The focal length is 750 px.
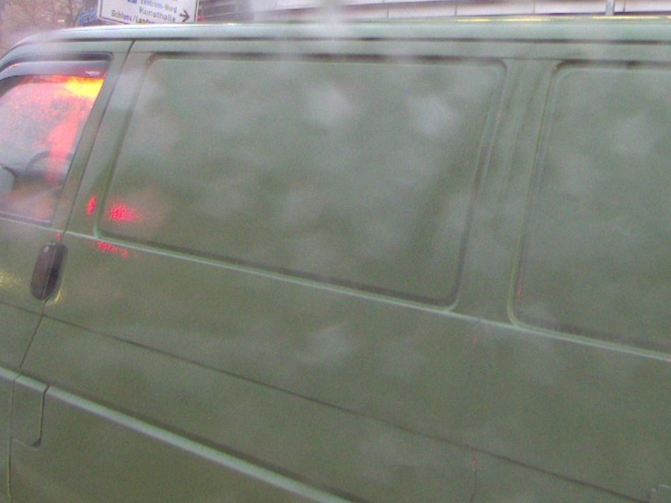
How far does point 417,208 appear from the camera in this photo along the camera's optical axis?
146 centimetres

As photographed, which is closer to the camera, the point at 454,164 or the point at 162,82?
the point at 454,164

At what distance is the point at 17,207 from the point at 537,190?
2.04 metres

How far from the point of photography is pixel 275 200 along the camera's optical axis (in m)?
1.64

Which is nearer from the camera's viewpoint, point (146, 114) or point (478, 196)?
point (478, 196)

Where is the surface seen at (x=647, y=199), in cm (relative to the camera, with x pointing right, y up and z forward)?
(56, 9, 131)

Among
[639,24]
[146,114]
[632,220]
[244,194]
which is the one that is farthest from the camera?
[146,114]

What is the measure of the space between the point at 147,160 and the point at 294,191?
2.09 feet

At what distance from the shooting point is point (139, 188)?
6.89 ft

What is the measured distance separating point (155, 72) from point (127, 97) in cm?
10

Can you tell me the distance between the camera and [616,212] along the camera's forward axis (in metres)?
1.41

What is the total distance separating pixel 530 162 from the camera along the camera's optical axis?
1520 millimetres

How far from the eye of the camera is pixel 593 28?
4.92ft

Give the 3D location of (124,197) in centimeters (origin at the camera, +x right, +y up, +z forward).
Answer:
(-57, 15, 211)

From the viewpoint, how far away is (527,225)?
4.74 ft

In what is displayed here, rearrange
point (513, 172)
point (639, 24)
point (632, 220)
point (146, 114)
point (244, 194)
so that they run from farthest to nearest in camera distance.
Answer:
1. point (146, 114)
2. point (244, 194)
3. point (639, 24)
4. point (513, 172)
5. point (632, 220)

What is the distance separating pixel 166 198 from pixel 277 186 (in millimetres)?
479

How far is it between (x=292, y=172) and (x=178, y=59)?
0.55 metres

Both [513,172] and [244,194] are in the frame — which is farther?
[244,194]

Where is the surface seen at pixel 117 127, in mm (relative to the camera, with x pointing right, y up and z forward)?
(-613, 340, 2183)

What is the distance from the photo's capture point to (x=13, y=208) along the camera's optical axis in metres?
2.85

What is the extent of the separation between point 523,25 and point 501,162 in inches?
16.1

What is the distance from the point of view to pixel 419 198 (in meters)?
1.47
